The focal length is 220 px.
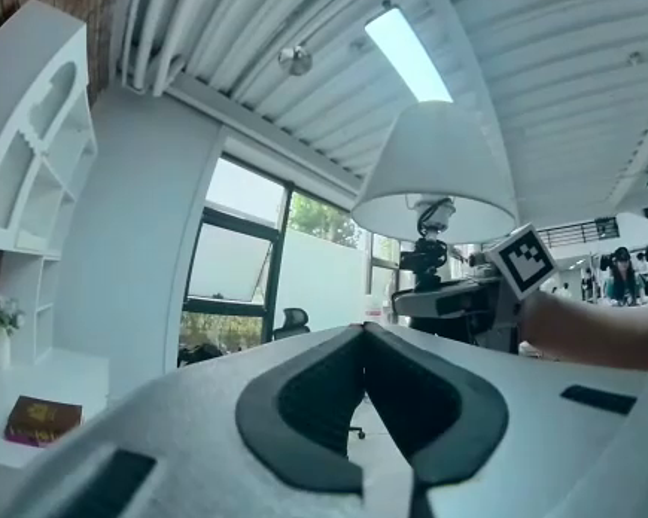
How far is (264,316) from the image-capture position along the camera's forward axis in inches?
96.08

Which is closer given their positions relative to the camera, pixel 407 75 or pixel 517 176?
pixel 407 75

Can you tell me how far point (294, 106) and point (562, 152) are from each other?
308.7 cm

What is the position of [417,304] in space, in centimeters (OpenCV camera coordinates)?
(11.0, 5.7, 25.8)

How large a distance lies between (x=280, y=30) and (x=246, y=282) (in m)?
2.227

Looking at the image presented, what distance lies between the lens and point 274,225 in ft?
8.454

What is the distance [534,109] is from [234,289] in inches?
131.08

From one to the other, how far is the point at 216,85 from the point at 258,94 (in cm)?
40.0

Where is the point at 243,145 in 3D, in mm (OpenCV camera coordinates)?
(-827, -1093, 2015)

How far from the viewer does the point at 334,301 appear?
10.266ft

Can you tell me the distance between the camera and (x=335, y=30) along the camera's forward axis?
1009 mm

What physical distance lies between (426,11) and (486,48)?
51.5 cm

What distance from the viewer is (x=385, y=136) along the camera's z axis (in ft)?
6.718

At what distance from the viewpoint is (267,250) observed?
2516 millimetres

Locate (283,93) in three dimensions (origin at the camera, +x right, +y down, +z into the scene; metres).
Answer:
(-0.398, -1.430, 1.649)

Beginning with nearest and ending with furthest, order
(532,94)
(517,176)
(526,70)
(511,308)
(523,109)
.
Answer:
(511,308), (526,70), (532,94), (523,109), (517,176)

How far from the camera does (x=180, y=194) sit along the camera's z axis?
5.459ft

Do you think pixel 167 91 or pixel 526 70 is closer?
pixel 526 70

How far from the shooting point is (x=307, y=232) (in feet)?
9.383

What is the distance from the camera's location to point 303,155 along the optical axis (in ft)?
7.752

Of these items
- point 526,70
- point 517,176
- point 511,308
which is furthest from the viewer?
point 517,176

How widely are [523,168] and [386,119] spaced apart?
198.2cm

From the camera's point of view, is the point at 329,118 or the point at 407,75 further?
the point at 329,118
